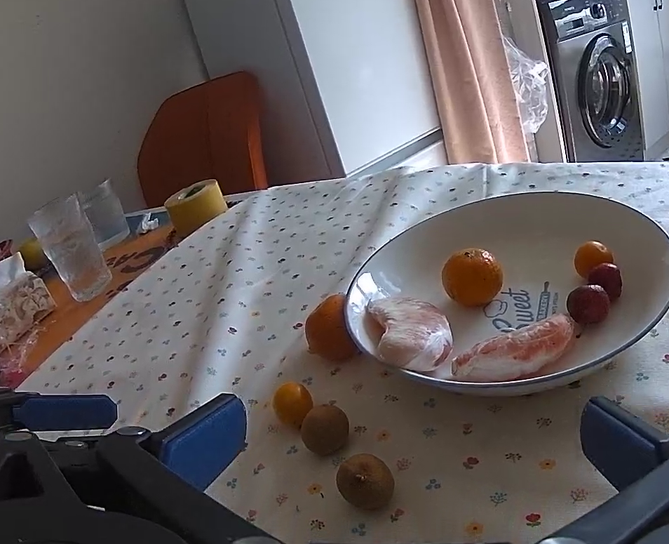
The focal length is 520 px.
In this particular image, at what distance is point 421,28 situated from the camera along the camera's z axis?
47.22 inches

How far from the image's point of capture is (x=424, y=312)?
302 mm

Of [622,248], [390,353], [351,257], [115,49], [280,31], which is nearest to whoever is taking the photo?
[390,353]

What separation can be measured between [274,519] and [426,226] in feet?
0.783

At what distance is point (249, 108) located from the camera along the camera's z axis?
120.4cm

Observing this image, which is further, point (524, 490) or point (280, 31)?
point (280, 31)

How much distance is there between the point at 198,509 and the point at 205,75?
5.166 feet

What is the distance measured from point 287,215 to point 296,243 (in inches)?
3.70

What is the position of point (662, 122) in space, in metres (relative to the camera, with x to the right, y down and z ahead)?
(1.481, -0.701, 1.987)

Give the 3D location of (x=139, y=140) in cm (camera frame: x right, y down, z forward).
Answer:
(-57.2, -37.4, 140.6)

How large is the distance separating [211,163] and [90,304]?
0.755 meters

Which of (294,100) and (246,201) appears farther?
(294,100)

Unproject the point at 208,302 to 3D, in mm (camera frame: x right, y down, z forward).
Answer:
(-119, 28, 482)

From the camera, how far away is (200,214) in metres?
0.672

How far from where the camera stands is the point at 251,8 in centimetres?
111.0

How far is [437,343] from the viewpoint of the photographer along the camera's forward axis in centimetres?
27.0

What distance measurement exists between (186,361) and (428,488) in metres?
0.239

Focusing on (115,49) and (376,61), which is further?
(115,49)

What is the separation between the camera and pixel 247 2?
1112 millimetres

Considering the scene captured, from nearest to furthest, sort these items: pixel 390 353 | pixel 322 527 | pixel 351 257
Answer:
pixel 322 527
pixel 390 353
pixel 351 257

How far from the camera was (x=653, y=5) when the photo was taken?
1.795 meters

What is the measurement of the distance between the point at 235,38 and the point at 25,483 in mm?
1330

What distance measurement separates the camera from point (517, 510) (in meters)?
0.203
